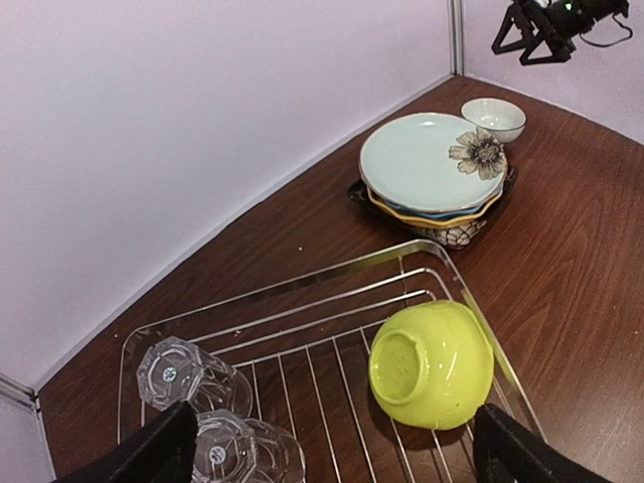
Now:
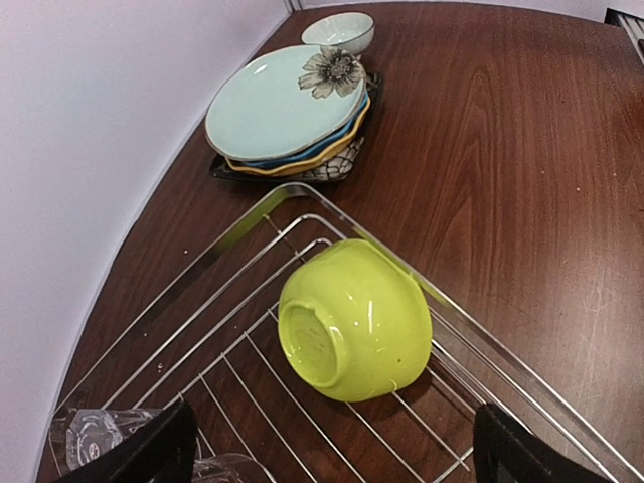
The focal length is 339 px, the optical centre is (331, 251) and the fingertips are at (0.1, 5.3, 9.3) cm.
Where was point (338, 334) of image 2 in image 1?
[427, 368]
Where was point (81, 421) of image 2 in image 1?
[168, 345]
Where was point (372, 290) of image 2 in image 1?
[460, 346]
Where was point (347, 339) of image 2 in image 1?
[429, 375]
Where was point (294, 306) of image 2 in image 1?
[399, 334]
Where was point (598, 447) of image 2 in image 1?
out of view
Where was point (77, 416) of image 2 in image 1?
[168, 340]
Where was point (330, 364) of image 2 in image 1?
[406, 388]
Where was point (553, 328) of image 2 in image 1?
[570, 435]
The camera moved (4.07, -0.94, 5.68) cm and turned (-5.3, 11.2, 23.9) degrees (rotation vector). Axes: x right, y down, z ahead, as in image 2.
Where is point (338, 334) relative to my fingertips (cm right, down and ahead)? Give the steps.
Same point in image 1: (427, 368)
Lens distortion: too large to triangulate
Depth ≈ 18.0 cm
Right of the camera = (x − centre x) × depth / focal length = (338 − 331) × 18.0 / 339 = 0.4 cm
Down from the camera = (y − centre y) × depth / focal length = (334 − 251) × 18.0 / 339 = 4.4 cm
From the fingertips = (right, down, depth) − fingertips = (0.4, 4.4, 18.0) − (0.1, 5.3, 9.3) = (0.3, -0.9, 8.7) cm
Between the fingers? no
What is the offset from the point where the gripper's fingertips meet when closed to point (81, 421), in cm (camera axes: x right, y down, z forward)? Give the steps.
Same point in image 1: (168, 345)
Lens distortion: too large to triangulate
Depth ≈ 18.5 cm
Right of the camera ≈ -18.8 cm
Down from the camera ≈ 12.7 cm
From the fingertips = (right, down, depth) − fingertips = (-18.8, 12.7, 18.5) − (0.1, 5.3, 9.3) = (-18.9, 7.4, 9.2) cm
Between the fingers? no
